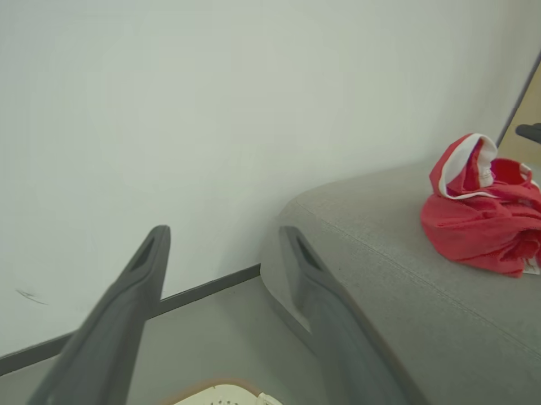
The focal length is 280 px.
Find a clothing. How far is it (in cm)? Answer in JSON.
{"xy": [484, 230], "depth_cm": 32.4}
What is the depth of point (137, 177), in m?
0.481
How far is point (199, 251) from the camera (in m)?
0.640
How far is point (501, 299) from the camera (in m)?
0.314
